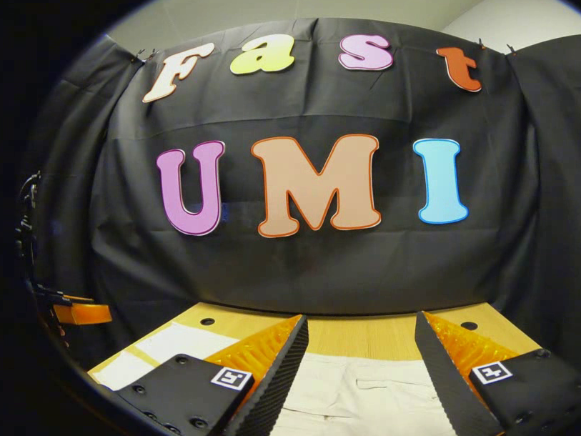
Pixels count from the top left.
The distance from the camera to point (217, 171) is 62.9 cm.
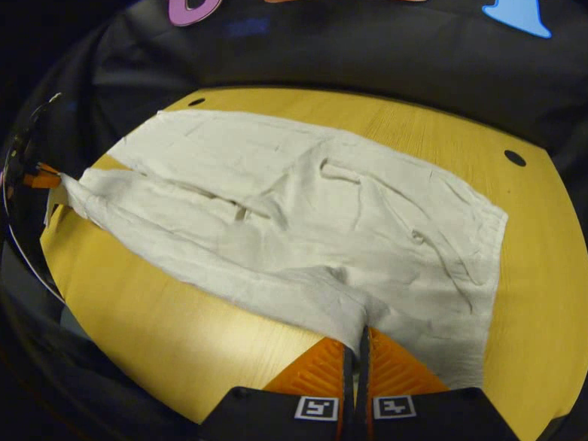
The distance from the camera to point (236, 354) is 18.0 cm.
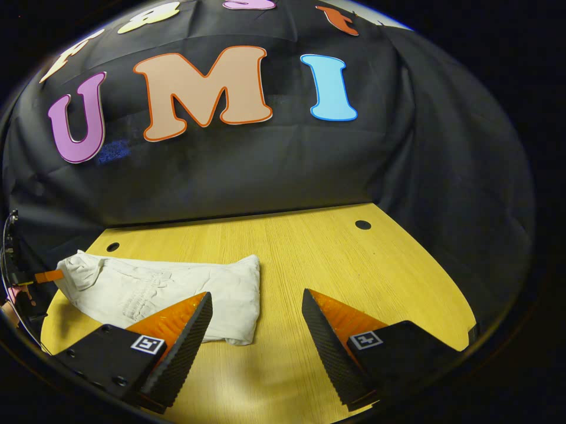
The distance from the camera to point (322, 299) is 13.2 cm.
